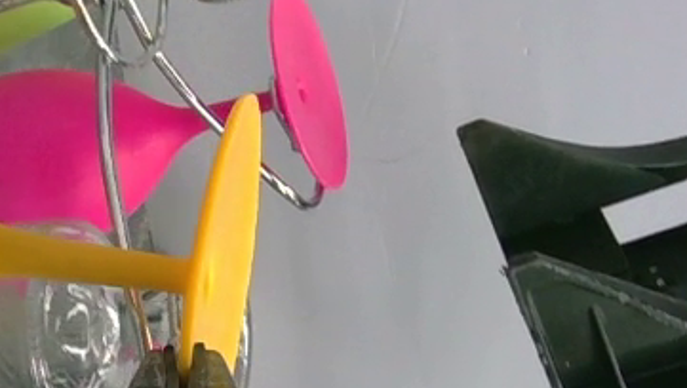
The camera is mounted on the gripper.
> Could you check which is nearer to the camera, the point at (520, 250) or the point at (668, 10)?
the point at (520, 250)
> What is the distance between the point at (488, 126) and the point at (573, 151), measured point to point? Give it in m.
0.045 metres
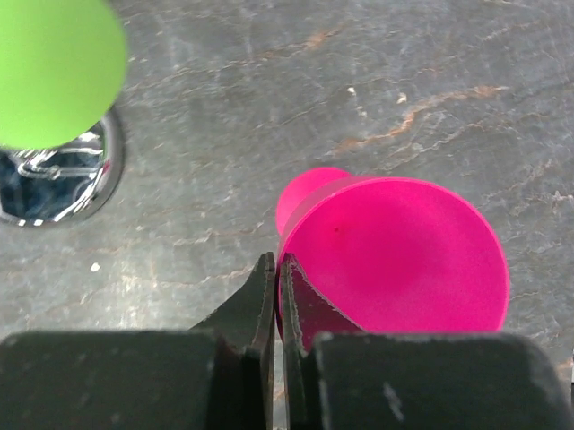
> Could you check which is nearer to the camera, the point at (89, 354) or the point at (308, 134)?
the point at (89, 354)
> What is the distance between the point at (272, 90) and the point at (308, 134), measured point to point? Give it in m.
0.052 metres
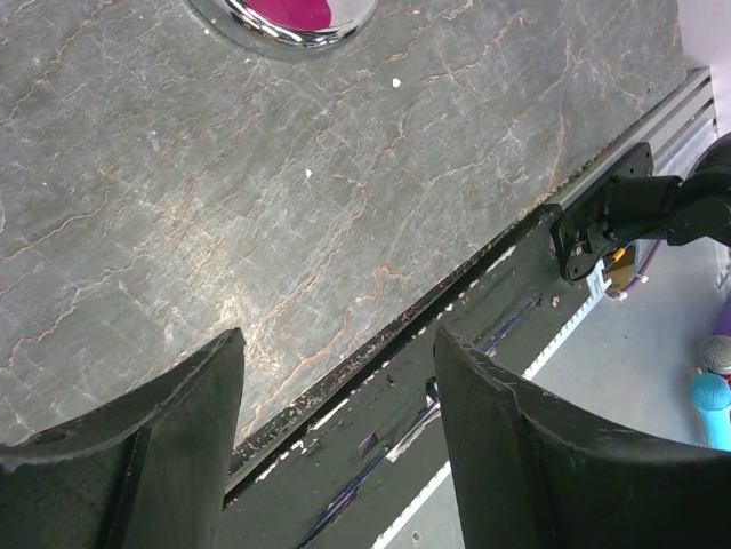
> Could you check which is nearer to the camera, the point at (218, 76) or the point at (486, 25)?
the point at (218, 76)
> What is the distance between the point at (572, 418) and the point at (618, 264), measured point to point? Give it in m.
0.537 metres
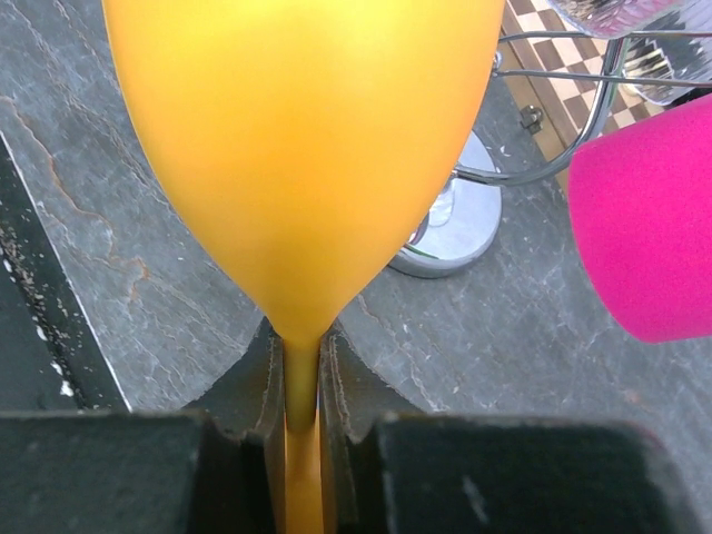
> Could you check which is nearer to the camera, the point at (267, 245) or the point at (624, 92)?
the point at (267, 245)
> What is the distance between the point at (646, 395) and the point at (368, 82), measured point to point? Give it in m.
0.482 metres
